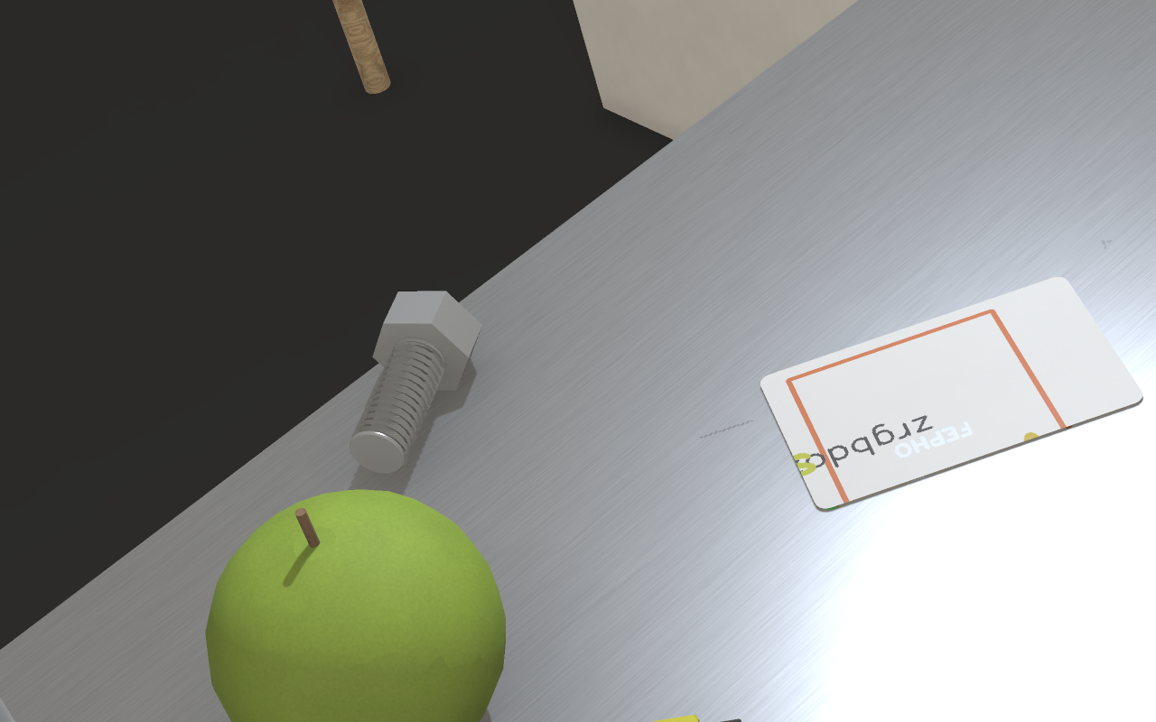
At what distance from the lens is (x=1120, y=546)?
0.541 metres

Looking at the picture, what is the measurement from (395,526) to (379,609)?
0.022 metres

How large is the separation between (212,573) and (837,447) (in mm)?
167

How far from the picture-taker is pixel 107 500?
6.695ft

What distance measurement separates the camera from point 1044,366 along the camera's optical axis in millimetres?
590

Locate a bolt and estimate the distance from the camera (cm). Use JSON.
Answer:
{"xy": [412, 374], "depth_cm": 62.0}

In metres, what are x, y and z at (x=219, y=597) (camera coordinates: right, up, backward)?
(-0.081, -0.053, -0.521)

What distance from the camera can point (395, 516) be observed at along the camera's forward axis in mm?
520

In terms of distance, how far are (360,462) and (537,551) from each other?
0.059 meters

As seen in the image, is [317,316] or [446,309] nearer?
[446,309]

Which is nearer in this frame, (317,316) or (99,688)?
(99,688)

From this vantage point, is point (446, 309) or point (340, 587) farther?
point (446, 309)

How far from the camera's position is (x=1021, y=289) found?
0.614 m

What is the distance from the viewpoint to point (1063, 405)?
57.8 centimetres

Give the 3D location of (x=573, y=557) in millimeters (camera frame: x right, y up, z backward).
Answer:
(-1, -49, -581)

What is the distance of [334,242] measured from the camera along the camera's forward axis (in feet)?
7.369

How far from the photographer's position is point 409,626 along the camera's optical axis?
1.652ft

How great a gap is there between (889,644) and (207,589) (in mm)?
182
